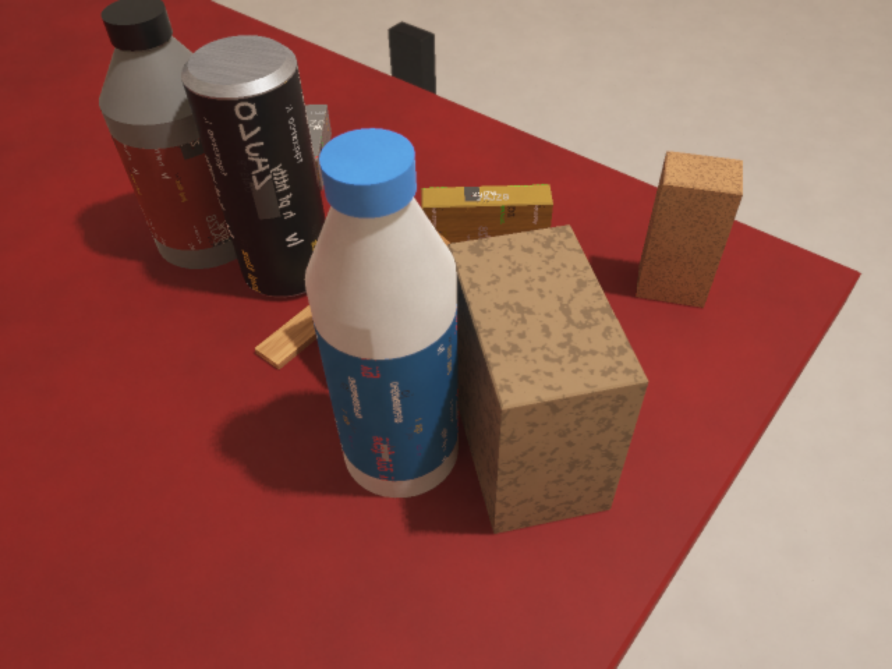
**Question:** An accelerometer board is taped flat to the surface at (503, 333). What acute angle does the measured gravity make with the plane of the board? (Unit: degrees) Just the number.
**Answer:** 90

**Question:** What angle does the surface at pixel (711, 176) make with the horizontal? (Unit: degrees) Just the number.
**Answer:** 0

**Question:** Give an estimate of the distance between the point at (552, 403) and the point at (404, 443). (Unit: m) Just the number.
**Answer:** 0.08

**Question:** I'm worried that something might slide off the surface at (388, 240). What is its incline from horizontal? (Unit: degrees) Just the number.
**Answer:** 66

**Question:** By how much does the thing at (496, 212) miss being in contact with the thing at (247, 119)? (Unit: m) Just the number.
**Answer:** 0.06

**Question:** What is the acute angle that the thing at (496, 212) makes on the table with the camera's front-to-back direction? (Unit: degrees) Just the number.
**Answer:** 90

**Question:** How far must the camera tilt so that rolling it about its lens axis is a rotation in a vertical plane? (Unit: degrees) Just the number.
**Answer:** 49

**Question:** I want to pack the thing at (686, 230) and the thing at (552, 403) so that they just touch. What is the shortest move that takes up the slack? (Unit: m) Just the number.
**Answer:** 0.07

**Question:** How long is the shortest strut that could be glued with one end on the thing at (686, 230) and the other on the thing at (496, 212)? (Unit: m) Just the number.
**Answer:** 0.06

